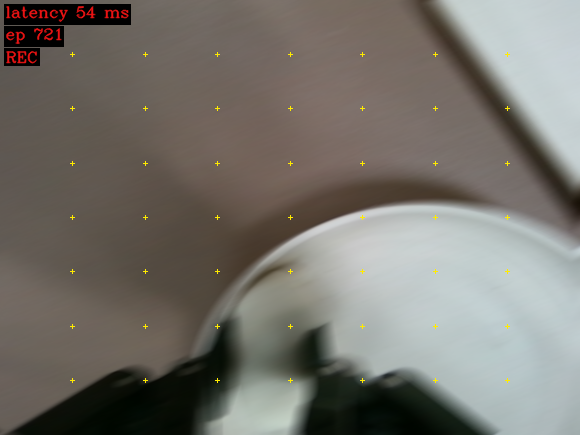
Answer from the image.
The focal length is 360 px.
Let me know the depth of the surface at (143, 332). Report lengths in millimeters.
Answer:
179 millimeters.
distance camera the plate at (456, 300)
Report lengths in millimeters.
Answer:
158 millimeters.
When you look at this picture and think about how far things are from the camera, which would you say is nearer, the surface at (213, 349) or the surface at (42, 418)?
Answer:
The surface at (42, 418).
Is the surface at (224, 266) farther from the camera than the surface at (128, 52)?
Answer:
Yes.
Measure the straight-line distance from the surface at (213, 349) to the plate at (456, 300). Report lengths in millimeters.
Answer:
107 millimeters.
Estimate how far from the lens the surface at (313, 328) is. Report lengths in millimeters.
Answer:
148 millimeters.
